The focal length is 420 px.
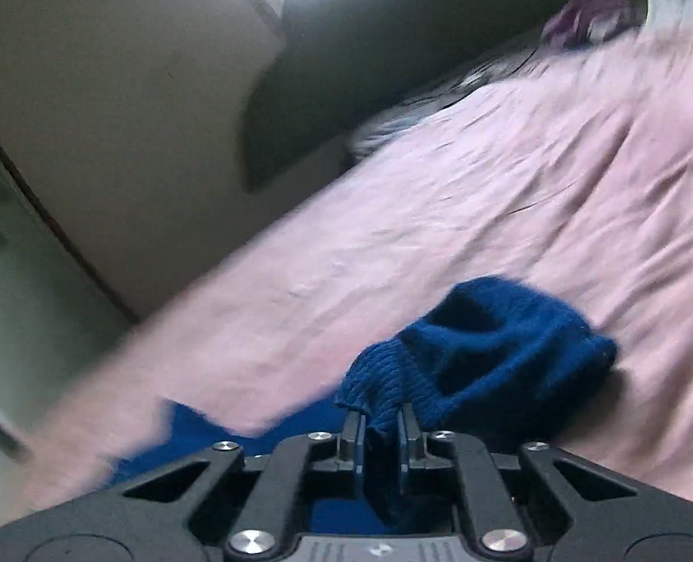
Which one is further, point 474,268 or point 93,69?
point 93,69

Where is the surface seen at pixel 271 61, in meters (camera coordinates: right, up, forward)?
(-0.258, 0.734, 1.290)

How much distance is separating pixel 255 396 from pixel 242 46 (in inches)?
51.95

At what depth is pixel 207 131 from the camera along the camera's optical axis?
1375 mm

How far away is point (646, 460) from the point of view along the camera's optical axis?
11.2 cm

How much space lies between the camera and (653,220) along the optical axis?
0.637 feet

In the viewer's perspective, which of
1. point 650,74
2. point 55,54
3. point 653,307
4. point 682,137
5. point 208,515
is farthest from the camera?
point 55,54

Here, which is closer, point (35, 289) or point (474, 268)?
point (474, 268)

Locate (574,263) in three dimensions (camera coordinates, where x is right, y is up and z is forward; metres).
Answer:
(0.125, 0.011, 0.214)

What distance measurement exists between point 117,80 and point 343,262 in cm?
138.2

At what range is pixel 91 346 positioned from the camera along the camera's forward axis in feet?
4.515

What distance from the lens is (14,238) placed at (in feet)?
4.093

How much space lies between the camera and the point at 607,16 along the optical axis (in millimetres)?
674

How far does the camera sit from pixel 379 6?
3.866ft

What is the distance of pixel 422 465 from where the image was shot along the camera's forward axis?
0.287ft

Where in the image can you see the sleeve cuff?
[384,383]

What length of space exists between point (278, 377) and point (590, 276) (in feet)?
0.744

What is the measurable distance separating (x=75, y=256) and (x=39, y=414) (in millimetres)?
730
